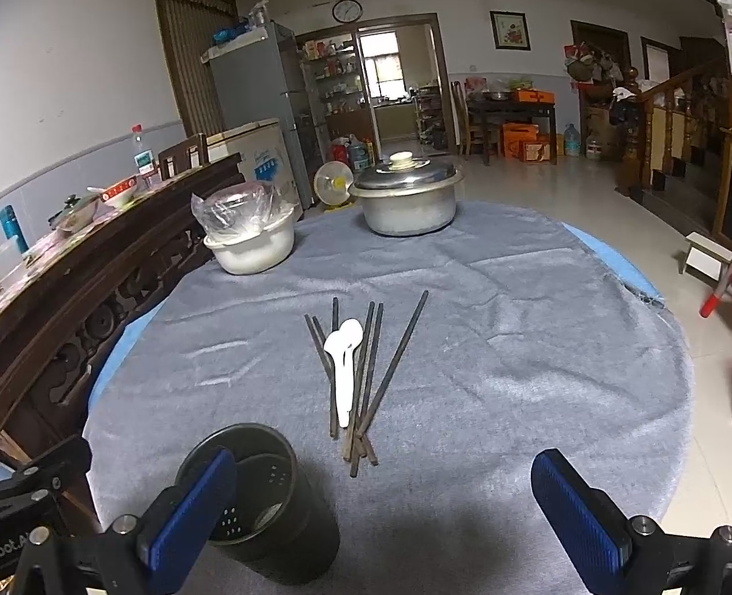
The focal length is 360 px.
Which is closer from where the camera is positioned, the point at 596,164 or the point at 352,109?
the point at 596,164

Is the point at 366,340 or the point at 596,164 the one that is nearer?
the point at 366,340

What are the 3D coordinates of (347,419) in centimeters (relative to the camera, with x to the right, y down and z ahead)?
(-1.7, 10.7, 29.9)

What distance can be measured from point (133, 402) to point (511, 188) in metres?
3.04

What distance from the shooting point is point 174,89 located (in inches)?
80.61

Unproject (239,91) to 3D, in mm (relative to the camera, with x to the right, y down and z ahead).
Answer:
(-1090, -1807, 2558)

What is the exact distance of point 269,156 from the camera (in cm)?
224.0

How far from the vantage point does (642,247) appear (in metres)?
1.66

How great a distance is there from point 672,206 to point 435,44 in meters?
3.39

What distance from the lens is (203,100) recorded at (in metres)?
2.42

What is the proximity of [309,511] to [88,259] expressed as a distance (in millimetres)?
571

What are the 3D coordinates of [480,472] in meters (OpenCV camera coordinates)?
(0.089, 0.133, 0.239)

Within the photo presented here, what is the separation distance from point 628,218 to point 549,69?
2932mm

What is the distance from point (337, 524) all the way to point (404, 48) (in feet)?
16.99

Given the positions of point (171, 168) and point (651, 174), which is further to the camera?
point (651, 174)

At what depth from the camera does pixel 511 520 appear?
0.20 m

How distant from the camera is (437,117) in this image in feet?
14.67

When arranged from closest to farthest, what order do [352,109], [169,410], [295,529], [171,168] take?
[295,529] < [169,410] < [171,168] < [352,109]

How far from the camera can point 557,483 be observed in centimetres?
7.7

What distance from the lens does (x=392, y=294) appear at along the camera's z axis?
0.48 m

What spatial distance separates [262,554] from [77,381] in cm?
50.5

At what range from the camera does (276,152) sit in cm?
236.7

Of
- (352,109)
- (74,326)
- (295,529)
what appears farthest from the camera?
(352,109)
